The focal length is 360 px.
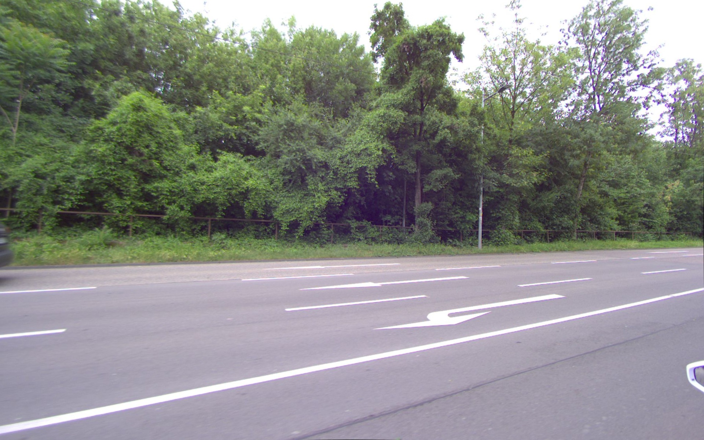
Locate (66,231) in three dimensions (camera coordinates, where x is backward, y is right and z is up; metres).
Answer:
(-8.02, -6.40, -0.18)

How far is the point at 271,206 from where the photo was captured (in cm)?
1471

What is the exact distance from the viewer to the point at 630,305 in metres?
6.76

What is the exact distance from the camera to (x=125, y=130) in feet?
39.2

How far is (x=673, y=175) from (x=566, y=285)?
3777 centimetres

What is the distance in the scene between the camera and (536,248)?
19324 mm

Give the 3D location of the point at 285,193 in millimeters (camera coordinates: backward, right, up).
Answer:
(-14933, -2843, 1167)

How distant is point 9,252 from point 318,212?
1088 cm

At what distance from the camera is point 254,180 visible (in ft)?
44.9

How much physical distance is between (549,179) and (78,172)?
999 inches

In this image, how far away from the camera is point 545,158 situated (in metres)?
21.7

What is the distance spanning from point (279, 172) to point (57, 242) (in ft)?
28.3

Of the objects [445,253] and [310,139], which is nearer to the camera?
[310,139]

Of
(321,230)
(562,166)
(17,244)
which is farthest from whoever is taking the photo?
(562,166)

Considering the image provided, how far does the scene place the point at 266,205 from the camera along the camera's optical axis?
48.4ft

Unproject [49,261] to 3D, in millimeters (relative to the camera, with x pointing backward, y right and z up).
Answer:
(-7555, -6380, -791)

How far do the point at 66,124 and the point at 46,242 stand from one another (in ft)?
26.6

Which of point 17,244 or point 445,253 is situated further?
point 445,253

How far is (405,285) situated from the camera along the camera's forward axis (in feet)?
27.0

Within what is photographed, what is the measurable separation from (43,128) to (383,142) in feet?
40.1

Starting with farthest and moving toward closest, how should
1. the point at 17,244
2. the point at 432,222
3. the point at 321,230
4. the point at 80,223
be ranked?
the point at 432,222 → the point at 321,230 → the point at 80,223 → the point at 17,244

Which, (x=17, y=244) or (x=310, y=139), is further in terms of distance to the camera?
(x=310, y=139)

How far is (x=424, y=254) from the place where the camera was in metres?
15.5
